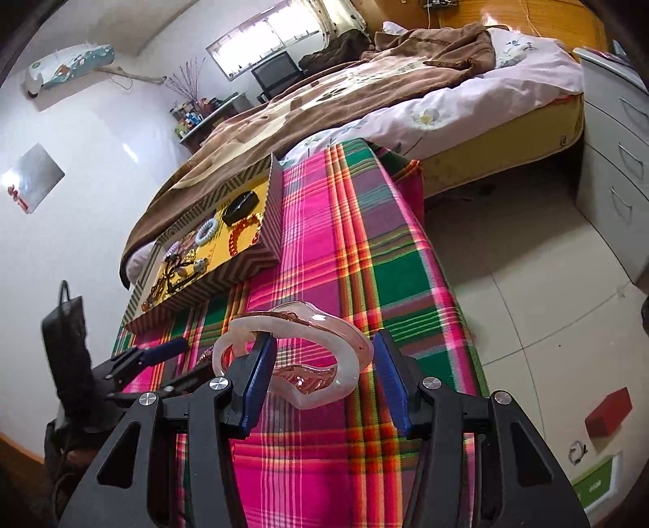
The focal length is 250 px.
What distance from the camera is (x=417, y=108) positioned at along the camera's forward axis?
18.06 inches

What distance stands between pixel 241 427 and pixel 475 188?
3.391ft

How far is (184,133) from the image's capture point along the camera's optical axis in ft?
6.651

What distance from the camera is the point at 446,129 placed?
1.443 feet

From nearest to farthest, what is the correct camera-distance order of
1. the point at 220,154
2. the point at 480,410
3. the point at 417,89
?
the point at 480,410 < the point at 417,89 < the point at 220,154

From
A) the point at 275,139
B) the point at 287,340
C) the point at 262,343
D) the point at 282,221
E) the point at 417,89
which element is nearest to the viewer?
the point at 262,343

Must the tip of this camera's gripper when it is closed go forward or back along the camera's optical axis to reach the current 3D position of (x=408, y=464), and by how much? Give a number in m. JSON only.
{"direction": "back", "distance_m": 0.029}

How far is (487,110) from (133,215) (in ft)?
6.775

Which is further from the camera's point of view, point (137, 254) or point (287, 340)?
point (137, 254)

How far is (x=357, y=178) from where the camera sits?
0.274 meters

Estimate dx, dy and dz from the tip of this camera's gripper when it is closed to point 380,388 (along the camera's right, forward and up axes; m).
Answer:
(0.033, 0.006, -0.032)

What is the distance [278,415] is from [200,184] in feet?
2.966

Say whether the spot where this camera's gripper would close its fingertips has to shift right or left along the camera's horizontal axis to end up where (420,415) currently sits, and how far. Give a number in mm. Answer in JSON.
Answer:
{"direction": "right", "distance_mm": 30}

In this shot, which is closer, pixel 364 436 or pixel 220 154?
pixel 364 436

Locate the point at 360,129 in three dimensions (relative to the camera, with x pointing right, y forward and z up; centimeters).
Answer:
(8.4, 48.2, 31.4)

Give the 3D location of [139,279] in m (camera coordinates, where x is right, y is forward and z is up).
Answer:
(-0.353, 0.389, -0.012)

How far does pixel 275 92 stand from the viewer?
2.028 m

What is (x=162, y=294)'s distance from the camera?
1.175 feet

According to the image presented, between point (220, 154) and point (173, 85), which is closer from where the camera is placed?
point (220, 154)

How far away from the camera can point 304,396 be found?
118mm

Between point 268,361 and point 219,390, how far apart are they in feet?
0.099

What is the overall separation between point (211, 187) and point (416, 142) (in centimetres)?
61.6

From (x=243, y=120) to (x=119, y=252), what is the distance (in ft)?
3.834

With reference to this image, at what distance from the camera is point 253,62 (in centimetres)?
187.3

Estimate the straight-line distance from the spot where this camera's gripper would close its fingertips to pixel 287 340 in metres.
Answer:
0.069

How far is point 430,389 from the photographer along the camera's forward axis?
7.2 cm

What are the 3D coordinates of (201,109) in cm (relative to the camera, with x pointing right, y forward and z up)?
(-131.6, 205.4, 177.3)
